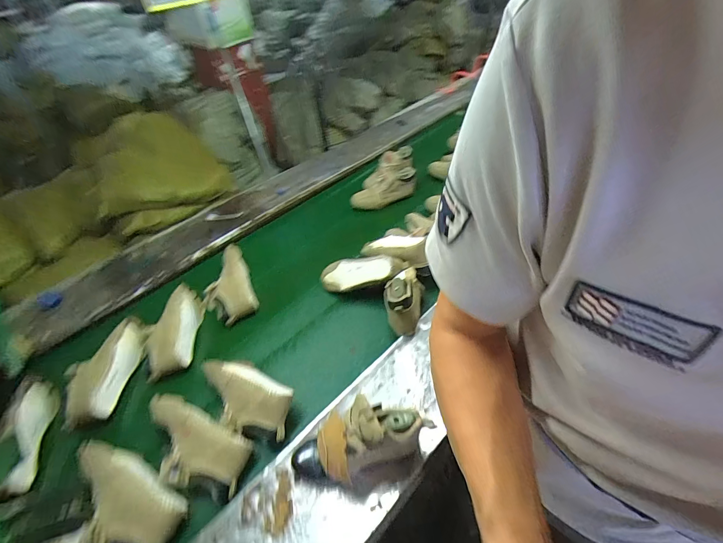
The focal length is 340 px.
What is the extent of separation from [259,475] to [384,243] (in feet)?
2.33

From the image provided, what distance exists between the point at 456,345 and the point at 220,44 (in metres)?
2.49

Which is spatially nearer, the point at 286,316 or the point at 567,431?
the point at 567,431

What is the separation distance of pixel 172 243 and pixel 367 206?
2.486 ft

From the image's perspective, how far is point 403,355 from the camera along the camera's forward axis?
0.85 m

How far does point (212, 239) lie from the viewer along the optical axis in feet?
4.35

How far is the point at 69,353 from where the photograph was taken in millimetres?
1026

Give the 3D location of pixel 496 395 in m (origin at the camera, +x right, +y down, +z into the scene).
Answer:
(0.128, 0.117, 0.320)

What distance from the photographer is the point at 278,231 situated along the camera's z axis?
52.90 inches

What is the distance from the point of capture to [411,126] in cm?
170.2

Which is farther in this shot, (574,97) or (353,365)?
(353,365)

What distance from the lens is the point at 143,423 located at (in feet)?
2.84

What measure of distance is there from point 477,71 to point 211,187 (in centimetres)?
180.3

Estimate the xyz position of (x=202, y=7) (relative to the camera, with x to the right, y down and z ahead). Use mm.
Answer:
(-1008, -1673, 2144)

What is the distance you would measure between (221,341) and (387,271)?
530 mm

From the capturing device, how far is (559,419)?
316 millimetres

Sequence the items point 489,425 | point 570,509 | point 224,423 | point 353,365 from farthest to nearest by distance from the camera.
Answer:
1. point 353,365
2. point 224,423
3. point 570,509
4. point 489,425

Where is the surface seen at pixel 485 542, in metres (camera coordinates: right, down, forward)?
(0.094, 0.204, 0.255)

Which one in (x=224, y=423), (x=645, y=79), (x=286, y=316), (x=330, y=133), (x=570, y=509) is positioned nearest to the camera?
(x=645, y=79)

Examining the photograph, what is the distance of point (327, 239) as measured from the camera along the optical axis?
1.40 metres

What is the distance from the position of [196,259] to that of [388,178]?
2.548ft

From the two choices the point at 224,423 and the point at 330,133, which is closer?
the point at 224,423

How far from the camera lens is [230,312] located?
1032 mm
